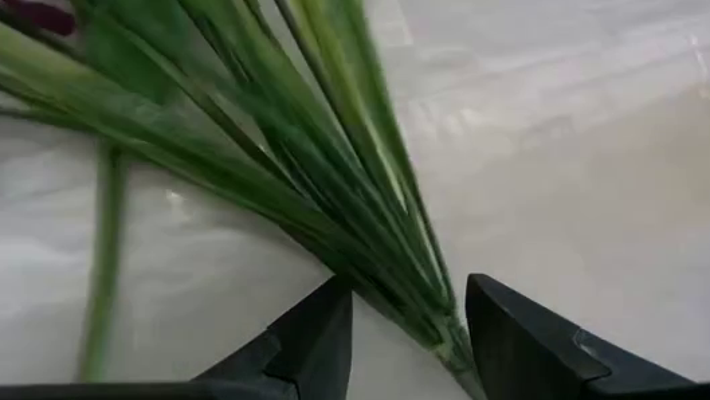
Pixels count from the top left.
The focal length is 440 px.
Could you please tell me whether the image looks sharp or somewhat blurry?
The image looks somewhat blurry, with soft detail throughout.
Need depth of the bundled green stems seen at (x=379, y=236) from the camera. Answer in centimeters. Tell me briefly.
11.4 cm.
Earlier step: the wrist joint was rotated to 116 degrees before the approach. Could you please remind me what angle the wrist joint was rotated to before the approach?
The wrist joint was rotated to 116 degrees.
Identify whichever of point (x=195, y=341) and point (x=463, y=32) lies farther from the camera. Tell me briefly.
Point (x=463, y=32), it's more distant.
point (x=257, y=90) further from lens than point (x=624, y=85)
No
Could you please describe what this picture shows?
A bundle of long green stems or leaves lies on a pale, shiny, wrinkled surface, with its narrow end between two black gripper fingers and a separate green stem at the left.
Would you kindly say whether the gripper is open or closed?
The gripper is open, with a gap between its two dark fingers.
